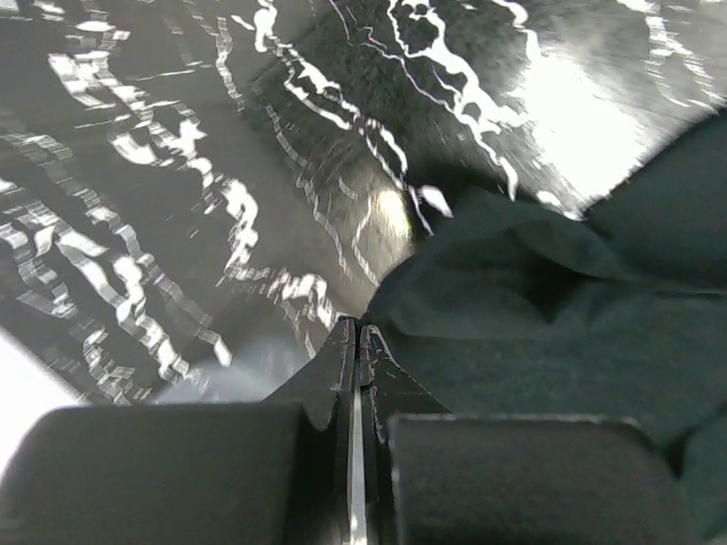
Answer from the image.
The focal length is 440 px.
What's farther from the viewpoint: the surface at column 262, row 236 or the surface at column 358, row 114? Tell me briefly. I'd go with the surface at column 262, row 236.
